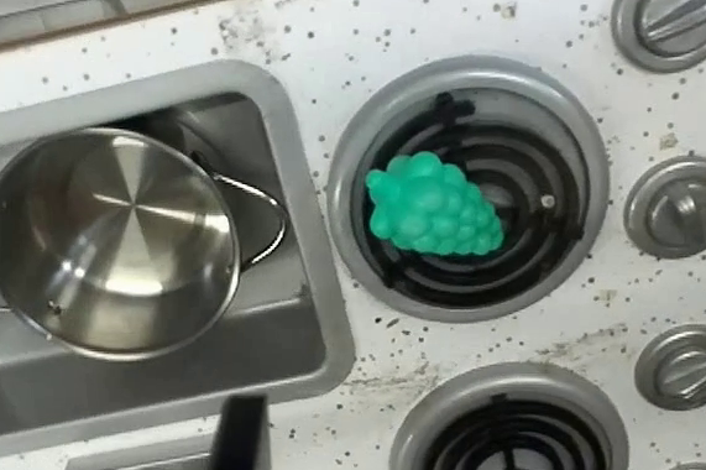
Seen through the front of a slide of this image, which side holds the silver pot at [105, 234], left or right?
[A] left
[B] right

[A]

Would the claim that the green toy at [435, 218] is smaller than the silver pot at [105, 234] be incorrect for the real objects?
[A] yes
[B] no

[B]

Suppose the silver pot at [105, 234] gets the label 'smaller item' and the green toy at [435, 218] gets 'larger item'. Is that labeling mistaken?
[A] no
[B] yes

[B]

